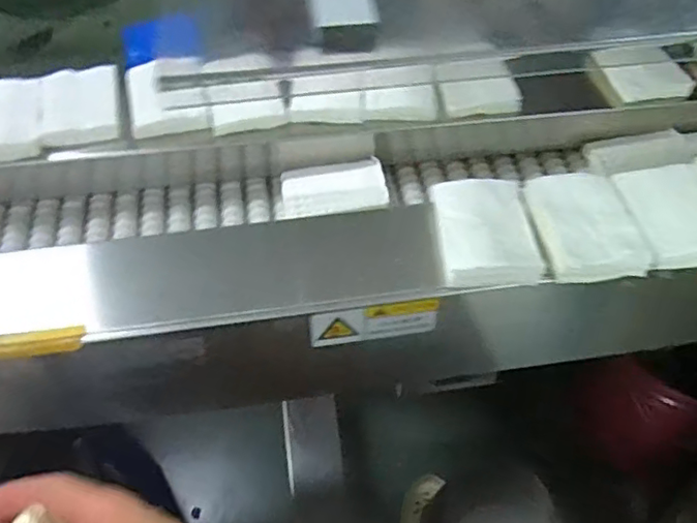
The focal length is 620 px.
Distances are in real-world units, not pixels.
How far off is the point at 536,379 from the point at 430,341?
21.3cm

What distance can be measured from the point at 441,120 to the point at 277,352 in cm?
69.8

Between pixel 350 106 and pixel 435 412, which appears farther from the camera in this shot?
pixel 435 412

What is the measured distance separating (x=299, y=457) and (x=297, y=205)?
0.724 meters

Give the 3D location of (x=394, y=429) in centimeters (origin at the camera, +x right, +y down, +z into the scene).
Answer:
(9.0, 33.0, 120.7)

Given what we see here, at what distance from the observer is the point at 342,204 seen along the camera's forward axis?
1.992ft

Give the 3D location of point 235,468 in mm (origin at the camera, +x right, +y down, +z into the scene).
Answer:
(-243, 444, 1318)

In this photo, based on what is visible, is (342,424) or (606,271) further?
(342,424)

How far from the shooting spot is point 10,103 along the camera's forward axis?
611 mm

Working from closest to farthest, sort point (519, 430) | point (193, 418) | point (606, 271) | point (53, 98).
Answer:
point (606, 271) → point (53, 98) → point (519, 430) → point (193, 418)

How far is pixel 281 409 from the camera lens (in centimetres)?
120.1

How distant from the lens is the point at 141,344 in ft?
3.376

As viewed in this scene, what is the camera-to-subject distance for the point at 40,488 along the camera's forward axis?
37.1cm

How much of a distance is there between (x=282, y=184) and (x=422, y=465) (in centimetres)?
76.9

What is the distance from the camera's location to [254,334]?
3.847ft

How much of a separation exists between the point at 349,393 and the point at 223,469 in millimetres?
341

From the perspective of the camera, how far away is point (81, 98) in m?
0.608

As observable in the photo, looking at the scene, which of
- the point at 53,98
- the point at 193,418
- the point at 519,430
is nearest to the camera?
the point at 53,98

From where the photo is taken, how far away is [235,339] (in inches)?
45.58

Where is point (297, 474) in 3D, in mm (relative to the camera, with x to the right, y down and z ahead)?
(-98, 409, 1179)

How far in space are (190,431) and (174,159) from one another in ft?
2.668

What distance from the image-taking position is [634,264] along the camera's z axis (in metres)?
0.486

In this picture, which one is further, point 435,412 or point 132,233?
point 435,412
